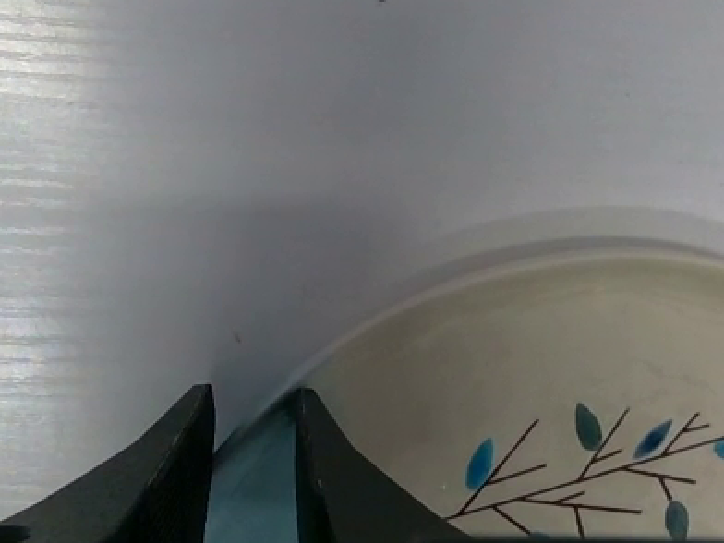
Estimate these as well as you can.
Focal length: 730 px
The point at column 200, row 237 is at a depth of 14.4 cm.
Seen from the camera, the point at column 185, row 128 lies at a depth of 13.8 cm.
Seen from the camera, the point at column 48, row 521 lies at a depth of 7.4 cm.
The camera is separated from the point at column 213, row 178 by 14.2 cm.
Measured in 3D, the distance from the point at column 468, row 364 to the point at column 678, row 45 is 7.9 cm.
